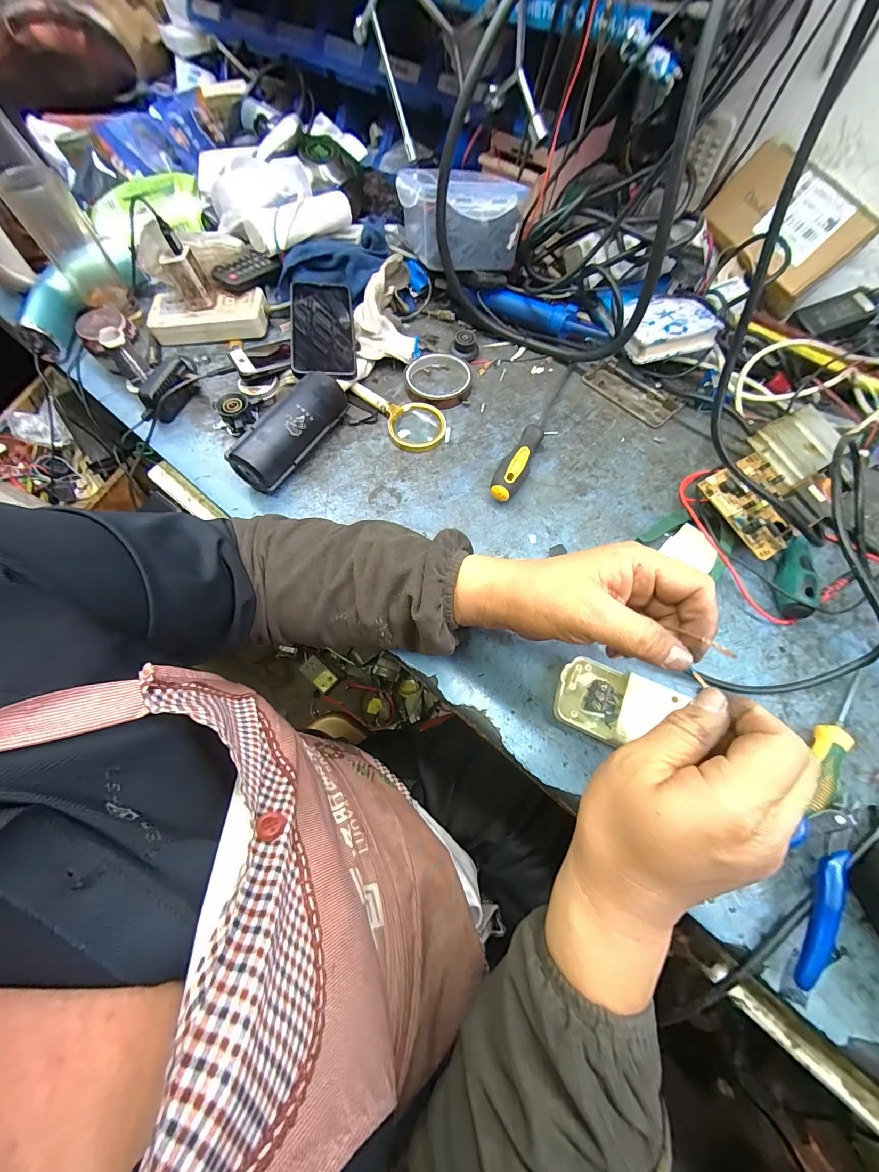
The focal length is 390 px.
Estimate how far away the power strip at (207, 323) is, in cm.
54.5
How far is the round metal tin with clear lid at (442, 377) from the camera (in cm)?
51.6
